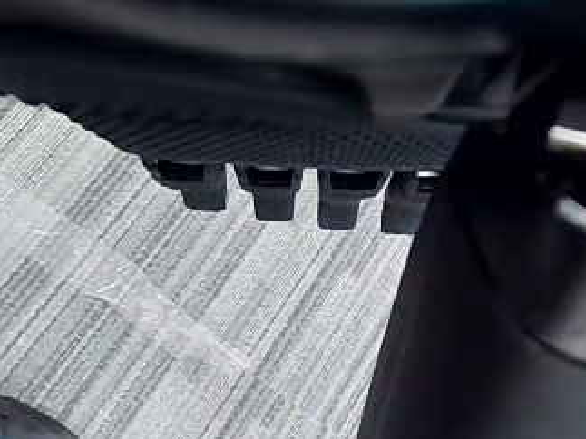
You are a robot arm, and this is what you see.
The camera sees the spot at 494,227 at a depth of 5 cm.
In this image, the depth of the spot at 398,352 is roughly 6 cm.
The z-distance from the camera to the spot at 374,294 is 65 cm.
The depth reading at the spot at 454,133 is 6 cm.
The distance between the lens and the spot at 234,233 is 60 cm.
